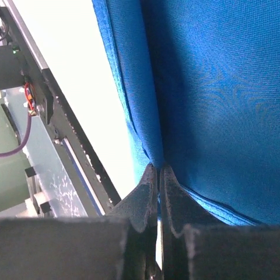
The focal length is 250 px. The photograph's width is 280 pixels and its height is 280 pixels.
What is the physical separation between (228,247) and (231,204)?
10.8cm

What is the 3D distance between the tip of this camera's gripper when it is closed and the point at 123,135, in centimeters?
7.3

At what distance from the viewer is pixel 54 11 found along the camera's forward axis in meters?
0.26

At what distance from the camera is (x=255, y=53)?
0.302ft

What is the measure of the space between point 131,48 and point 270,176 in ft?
0.29

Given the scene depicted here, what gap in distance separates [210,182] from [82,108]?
0.18 metres

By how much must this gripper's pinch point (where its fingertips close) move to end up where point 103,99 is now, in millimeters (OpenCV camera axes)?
(-44, -53, 79)

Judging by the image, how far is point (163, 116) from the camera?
0.15 metres

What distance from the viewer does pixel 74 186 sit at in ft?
1.33

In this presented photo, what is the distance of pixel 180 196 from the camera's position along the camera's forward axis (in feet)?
0.31

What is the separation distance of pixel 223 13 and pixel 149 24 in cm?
4.8

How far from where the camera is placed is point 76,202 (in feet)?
1.44

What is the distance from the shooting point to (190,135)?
0.14 m

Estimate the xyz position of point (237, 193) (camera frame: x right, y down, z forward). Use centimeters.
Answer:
(5.0, 2.7, 12.3)

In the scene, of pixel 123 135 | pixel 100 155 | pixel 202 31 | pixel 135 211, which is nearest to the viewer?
pixel 135 211

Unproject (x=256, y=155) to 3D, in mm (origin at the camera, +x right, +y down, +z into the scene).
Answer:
(51, 7, 107)

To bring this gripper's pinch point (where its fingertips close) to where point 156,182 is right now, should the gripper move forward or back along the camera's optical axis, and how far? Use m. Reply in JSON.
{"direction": "back", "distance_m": 0.030}

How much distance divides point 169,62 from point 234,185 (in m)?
0.07

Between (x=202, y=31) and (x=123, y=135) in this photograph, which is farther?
(x=123, y=135)

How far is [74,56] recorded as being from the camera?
0.823ft

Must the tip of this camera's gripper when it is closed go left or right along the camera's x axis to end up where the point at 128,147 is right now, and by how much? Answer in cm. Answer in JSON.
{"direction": "left", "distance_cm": 2.1}

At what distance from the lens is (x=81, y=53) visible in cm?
23.6

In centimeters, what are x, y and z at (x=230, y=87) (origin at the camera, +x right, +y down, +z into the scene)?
(4.0, -2.3, 10.6)

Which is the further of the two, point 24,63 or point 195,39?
point 24,63

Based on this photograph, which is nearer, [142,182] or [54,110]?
[142,182]

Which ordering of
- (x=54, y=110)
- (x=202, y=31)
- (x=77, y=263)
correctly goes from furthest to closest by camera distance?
(x=54, y=110) > (x=202, y=31) > (x=77, y=263)

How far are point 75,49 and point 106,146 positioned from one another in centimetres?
9.6
